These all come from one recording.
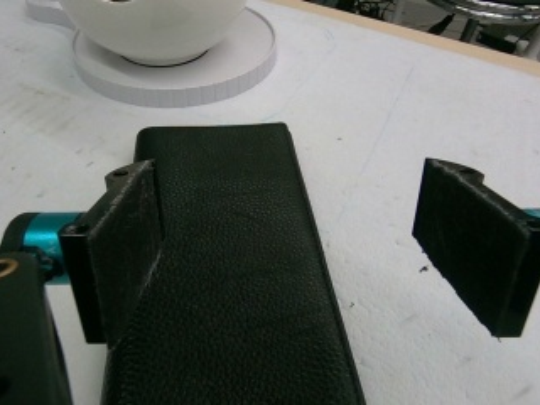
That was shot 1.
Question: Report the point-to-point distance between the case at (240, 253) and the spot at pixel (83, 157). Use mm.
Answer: 128

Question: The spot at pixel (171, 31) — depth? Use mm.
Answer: 230

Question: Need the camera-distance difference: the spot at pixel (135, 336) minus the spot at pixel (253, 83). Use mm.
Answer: -144

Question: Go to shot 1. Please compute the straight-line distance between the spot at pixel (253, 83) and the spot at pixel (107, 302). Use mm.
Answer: 235

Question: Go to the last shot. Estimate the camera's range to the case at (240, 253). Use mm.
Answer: 165

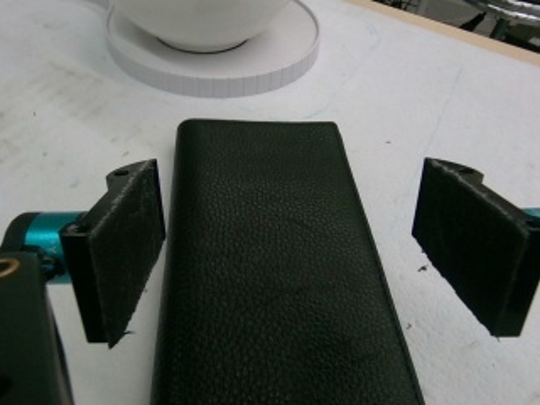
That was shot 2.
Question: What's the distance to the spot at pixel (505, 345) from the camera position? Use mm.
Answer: 158

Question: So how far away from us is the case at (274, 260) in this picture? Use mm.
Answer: 153

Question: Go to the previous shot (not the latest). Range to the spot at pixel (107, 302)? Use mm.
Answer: 77

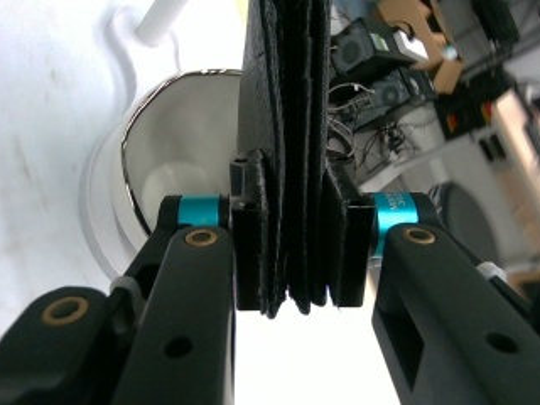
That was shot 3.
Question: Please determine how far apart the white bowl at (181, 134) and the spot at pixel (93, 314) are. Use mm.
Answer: 214

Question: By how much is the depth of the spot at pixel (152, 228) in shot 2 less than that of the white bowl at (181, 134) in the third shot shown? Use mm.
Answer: 154

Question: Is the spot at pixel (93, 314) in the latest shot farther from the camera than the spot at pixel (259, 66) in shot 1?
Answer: No

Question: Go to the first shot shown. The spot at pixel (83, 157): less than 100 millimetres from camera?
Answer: No

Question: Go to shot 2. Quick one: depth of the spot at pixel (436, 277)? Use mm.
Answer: 175

